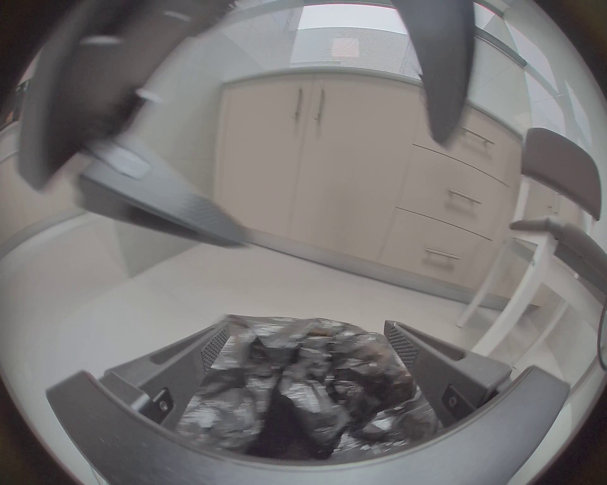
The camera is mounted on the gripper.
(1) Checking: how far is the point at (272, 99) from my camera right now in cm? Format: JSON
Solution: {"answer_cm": 49.5}
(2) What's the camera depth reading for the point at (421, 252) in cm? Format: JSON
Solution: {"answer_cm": 53.7}
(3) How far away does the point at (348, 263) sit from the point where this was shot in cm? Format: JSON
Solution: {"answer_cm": 70.4}
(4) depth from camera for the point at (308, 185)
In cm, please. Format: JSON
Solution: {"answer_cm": 58.6}
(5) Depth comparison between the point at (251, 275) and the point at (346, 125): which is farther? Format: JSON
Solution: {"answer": "point at (251, 275)"}
